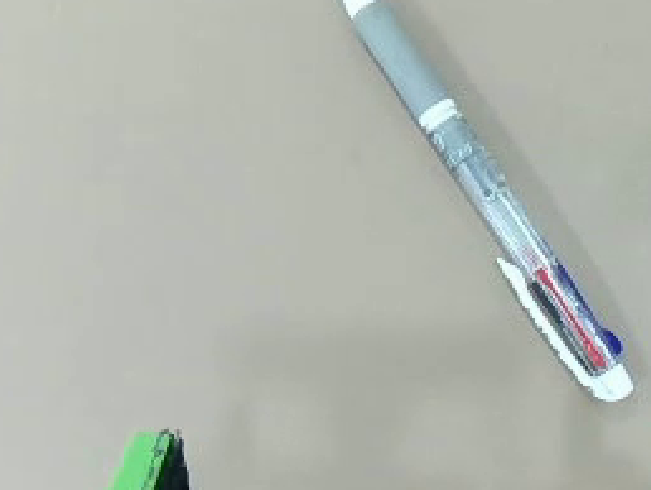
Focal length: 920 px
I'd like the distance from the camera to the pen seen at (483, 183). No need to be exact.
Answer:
Approximately 9 inches.
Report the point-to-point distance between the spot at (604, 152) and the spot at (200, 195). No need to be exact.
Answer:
Approximately 4 inches.
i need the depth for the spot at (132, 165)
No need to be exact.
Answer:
Approximately 10 inches.
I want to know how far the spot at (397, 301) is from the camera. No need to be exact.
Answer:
Approximately 10 inches.
